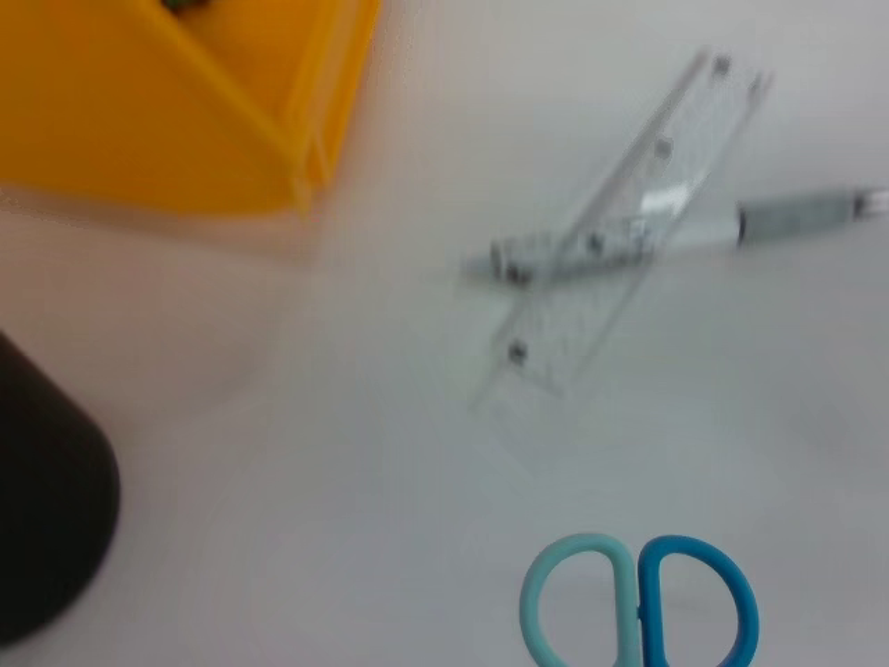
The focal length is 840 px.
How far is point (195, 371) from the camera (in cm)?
27.7
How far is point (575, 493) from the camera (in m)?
0.26
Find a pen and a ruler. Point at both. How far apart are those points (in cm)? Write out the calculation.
Pen: at (625, 242), depth ~ 29.5 cm
Ruler: at (557, 327), depth ~ 28.3 cm
Gap in the image plane ~ 3.9 cm
Depth gap = 29.5 - 28.3 = 1.2 cm
Distance = sqrt(gap in the image plane**2 + depth gap**2) = sqrt(3.9**2 + 1.2**2) = 4.1 cm
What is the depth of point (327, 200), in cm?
30.5
